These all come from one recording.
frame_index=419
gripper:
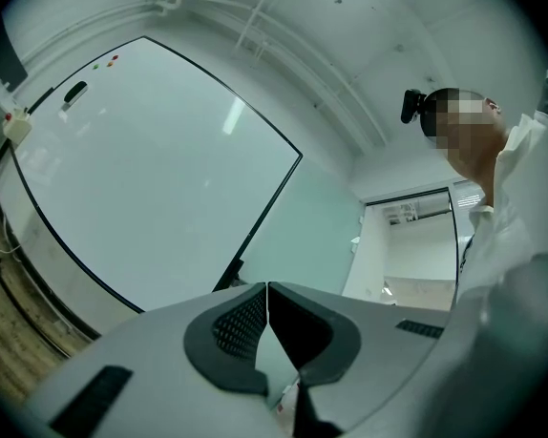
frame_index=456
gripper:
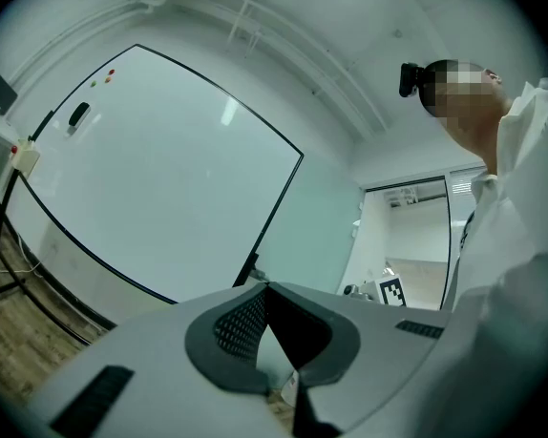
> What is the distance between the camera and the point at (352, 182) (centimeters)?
144.4 cm.
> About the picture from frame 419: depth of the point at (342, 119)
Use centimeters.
160.3 cm.
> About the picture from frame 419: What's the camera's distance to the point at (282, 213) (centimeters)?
111.9 cm.
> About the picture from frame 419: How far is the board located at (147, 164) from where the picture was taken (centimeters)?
33.8 cm.
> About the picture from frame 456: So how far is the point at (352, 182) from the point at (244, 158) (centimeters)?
131.7 cm.
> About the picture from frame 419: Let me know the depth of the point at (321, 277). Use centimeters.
114.5 cm.
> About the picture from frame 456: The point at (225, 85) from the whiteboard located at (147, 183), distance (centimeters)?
136.9 cm.
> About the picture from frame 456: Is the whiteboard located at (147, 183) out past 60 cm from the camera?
No.
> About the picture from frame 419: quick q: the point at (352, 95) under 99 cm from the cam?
No.
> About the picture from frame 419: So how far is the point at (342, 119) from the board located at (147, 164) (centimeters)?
217.9 cm.
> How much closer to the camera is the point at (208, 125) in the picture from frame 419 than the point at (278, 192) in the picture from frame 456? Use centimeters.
21.3 cm.
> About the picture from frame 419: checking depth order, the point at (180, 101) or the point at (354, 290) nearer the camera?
The point at (180, 101).
